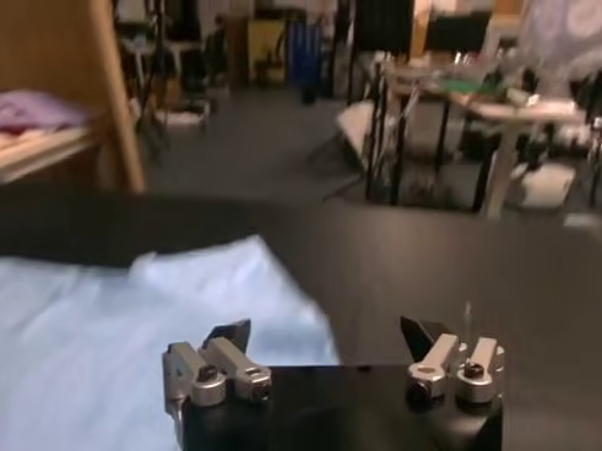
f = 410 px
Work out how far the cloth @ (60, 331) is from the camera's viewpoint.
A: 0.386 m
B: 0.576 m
A: 0.386 m
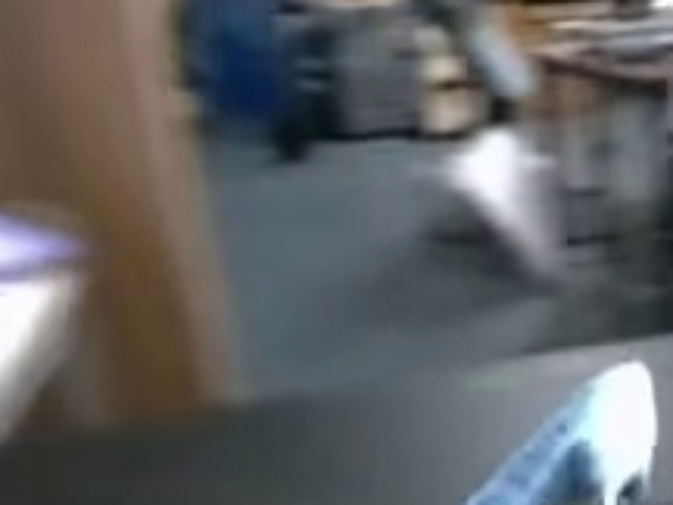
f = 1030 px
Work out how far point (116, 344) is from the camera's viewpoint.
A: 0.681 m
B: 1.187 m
B: 1.187 m
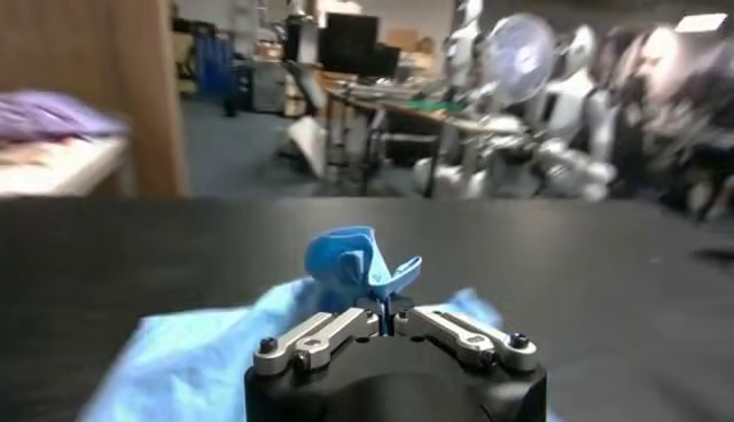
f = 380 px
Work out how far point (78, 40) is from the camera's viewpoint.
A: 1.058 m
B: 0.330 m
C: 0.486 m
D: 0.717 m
A: 1.058 m
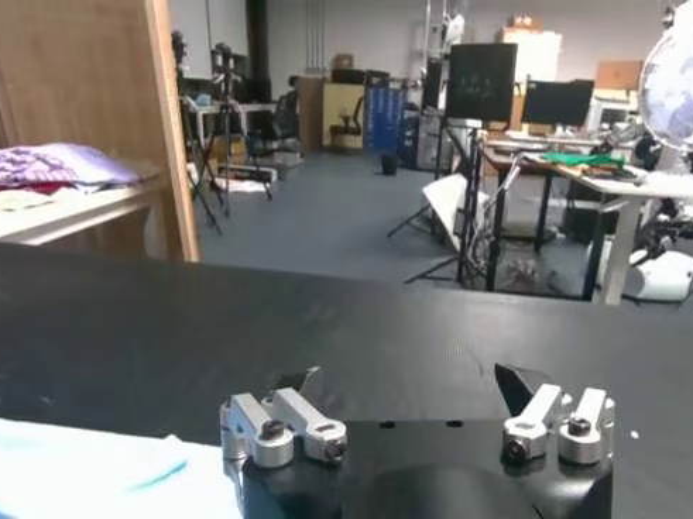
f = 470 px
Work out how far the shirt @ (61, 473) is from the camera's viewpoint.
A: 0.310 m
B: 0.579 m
A: 0.310 m
